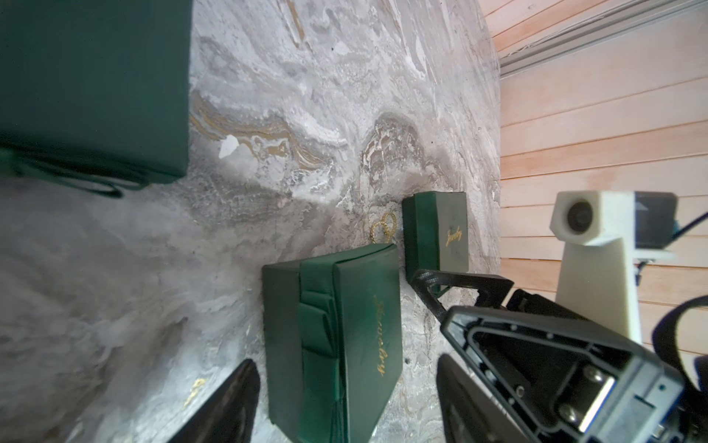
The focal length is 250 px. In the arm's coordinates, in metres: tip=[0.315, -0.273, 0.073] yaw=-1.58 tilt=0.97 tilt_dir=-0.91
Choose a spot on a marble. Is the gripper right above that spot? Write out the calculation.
Marble: pixel (345, 97)
Where the gripper would land: (328, 358)
Offset right in the picture ≈ 0.056 m
Offset up in the picture ≈ 0.144 m
Picture right, in the arm's axes = (cos(yaw), sin(yaw)) = (cos(-1.58), sin(-1.58)) = (-0.009, -1.000)
Picture up, in the arm's axes = (-sin(yaw), cos(yaw)) = (1.000, -0.009)
Move = offset right · picture right + offset up · picture up = 0.056 · (-0.009, -1.000) + 0.144 · (1.000, -0.009) = (0.143, -0.057) m
Goal = tip + move = (0.315, -0.273) + (0.143, -0.057) = (0.458, -0.330) m
Distance to move = √(0.143² + (-0.057)²) = 0.154 m
Lined up (within 0.02 m)? 0.154 ≥ 0.02, so no
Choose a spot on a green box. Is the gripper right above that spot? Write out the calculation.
Green box: pixel (436, 242)
Where the gripper would land: (328, 358)
Offset right in the picture ≈ 0.140 m
Offset up in the picture ≈ 0.045 m
Picture right, in the arm's axes = (cos(yaw), sin(yaw)) = (cos(-1.58), sin(-1.58)) = (-0.009, -1.000)
Picture up, in the arm's axes = (-sin(yaw), cos(yaw)) = (1.000, -0.009)
Move = offset right · picture right + offset up · picture up = 0.140 · (-0.009, -1.000) + 0.045 · (1.000, -0.009) = (0.044, -0.140) m
Goal = tip + move = (0.315, -0.273) + (0.044, -0.140) = (0.359, -0.413) m
Distance to move = √(0.044² + (-0.140)²) = 0.147 m
Lined up (within 0.02 m)? 0.147 ≥ 0.02, so no
